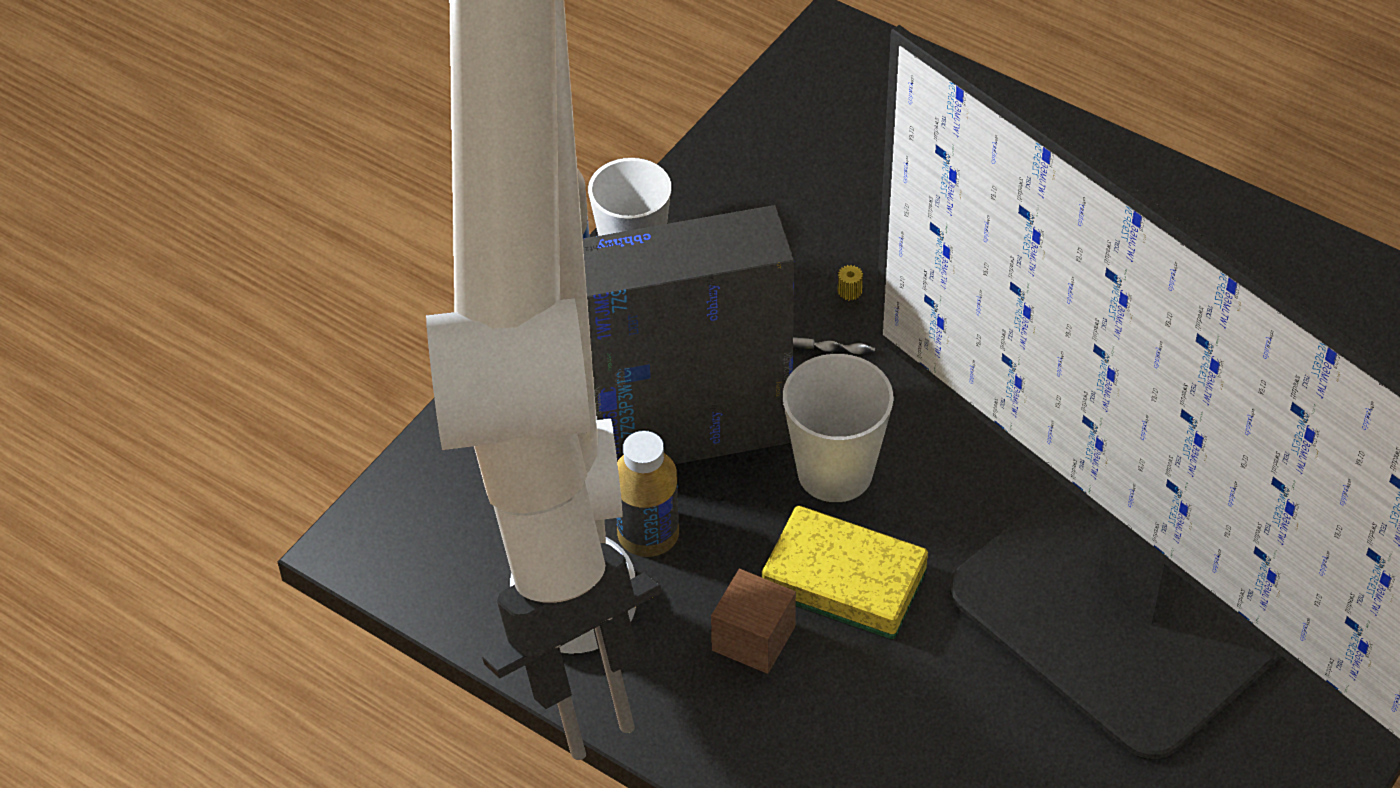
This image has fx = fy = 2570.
### Quick one: depth of the surface at (x=1081, y=515)?
2.00 meters

### Quick one: depth of the cup @ (x=837, y=411)?
2.03 meters

### Quick one: depth of the gear @ (x=850, y=282)?
2.14 meters

### Quick one: depth of the box @ (x=693, y=332)?
1.93 meters

### Quick one: depth of the cube @ (x=753, y=620)?
1.90 meters

### Quick one: depth of the surface at (x=1181, y=692)?
1.90 meters

### Find the depth of the surface at (x=274, y=457).
2.83 meters

### Quick one: depth of the surface at (x=251, y=692)?
2.64 meters

